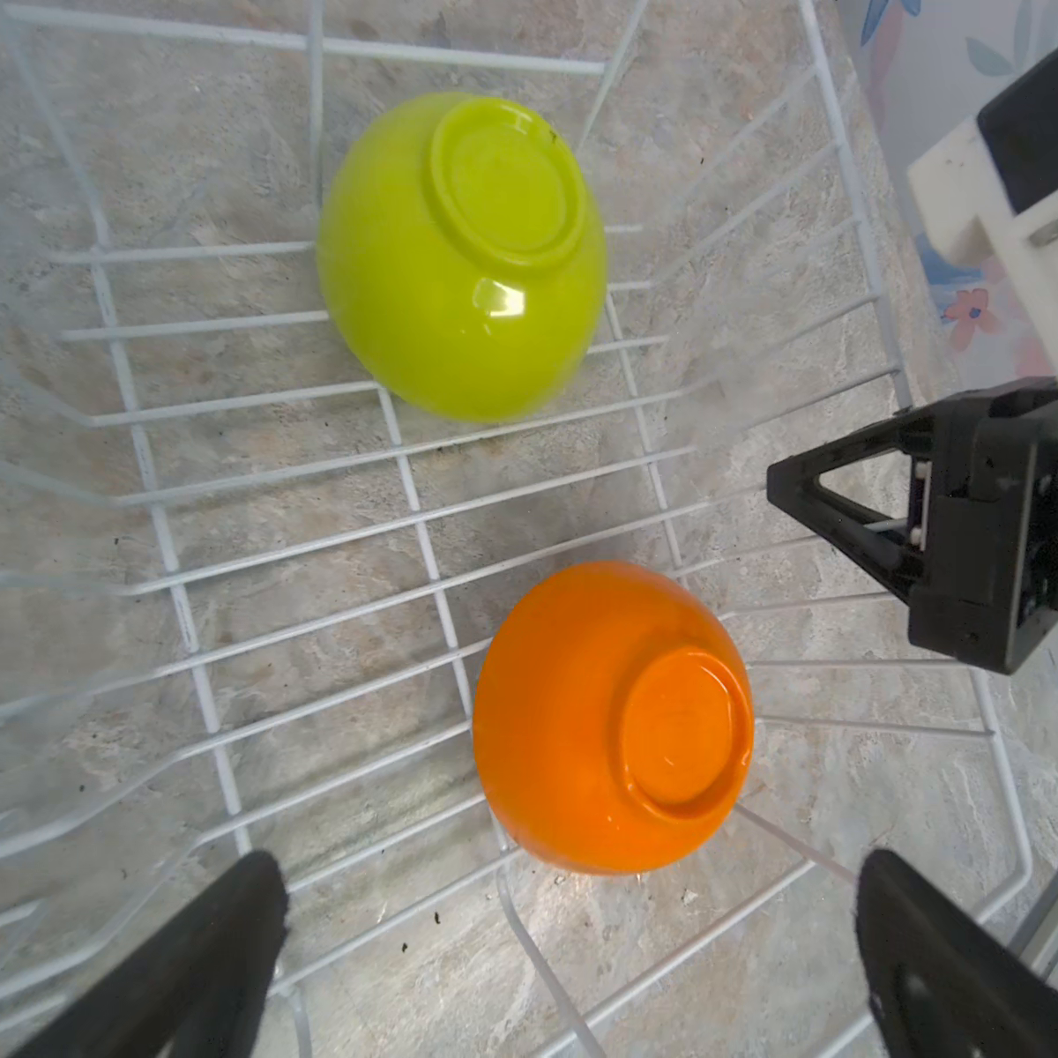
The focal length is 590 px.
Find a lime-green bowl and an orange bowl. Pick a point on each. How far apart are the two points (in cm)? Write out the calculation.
Lime-green bowl: at (464, 248), depth ~ 17.0 cm
Orange bowl: at (611, 703), depth ~ 16.5 cm
Offset across the image ~ 12.8 cm
Depth offset = 17.0 - 16.5 = 0.5 cm
Total distance = sqrt(offset across the image**2 + depth offset**2) = sqrt(12.8**2 + 0.5**2) = 12.8 cm
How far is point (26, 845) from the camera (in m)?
0.190
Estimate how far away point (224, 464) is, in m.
0.227
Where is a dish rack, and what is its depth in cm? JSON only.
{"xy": [117, 644], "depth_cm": 20.6}
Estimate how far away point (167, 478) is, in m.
0.218
